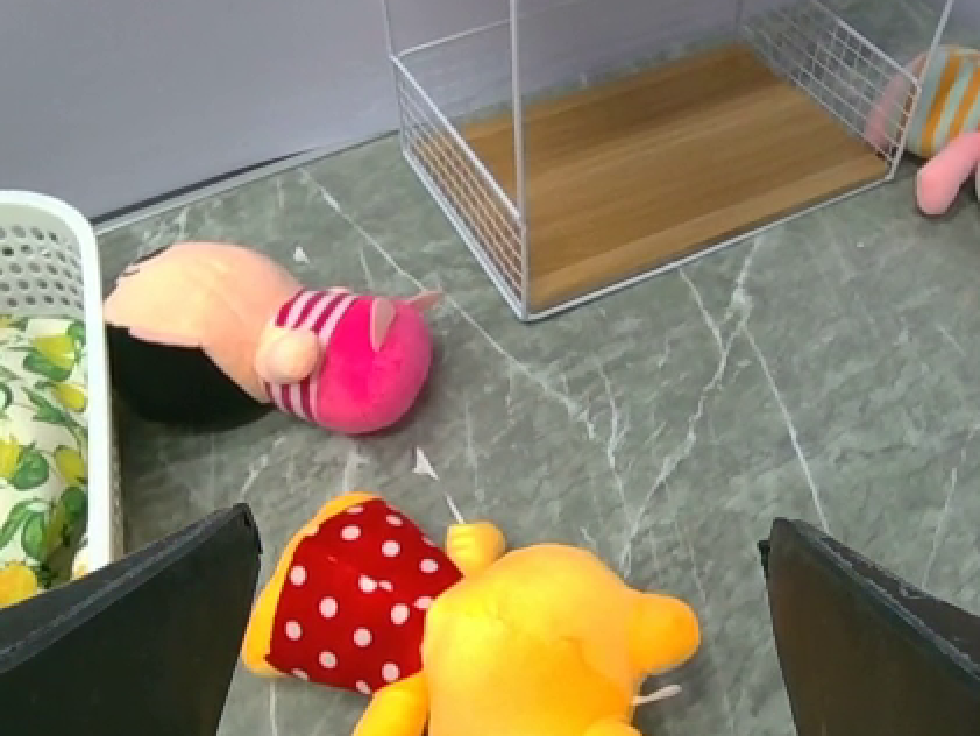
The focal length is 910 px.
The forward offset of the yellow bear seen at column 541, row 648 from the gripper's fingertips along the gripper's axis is 0.080 m.
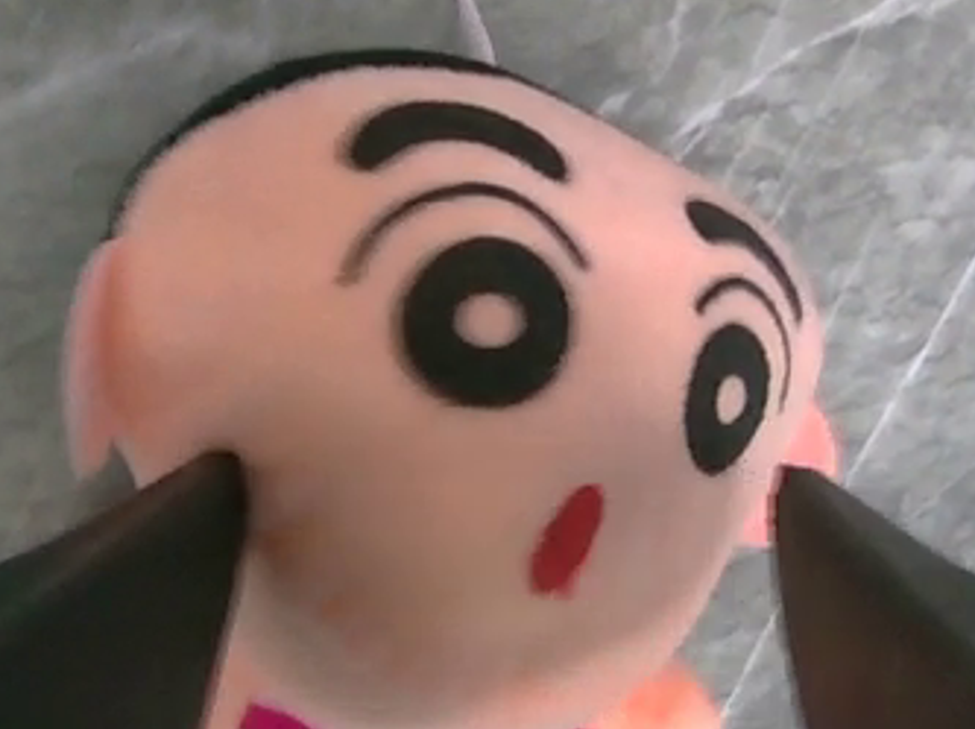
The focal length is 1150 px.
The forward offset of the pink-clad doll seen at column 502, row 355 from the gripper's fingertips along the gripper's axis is 0.008 m.
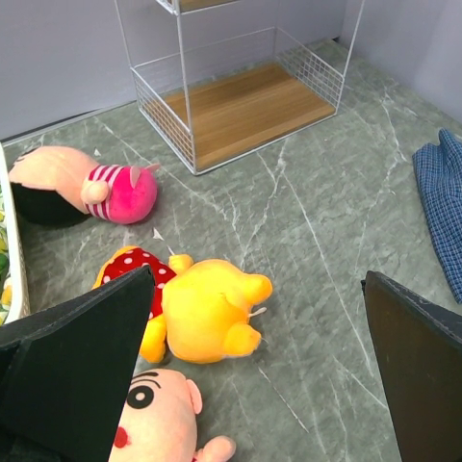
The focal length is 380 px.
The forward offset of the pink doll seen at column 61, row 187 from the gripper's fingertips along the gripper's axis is 0.245 m.
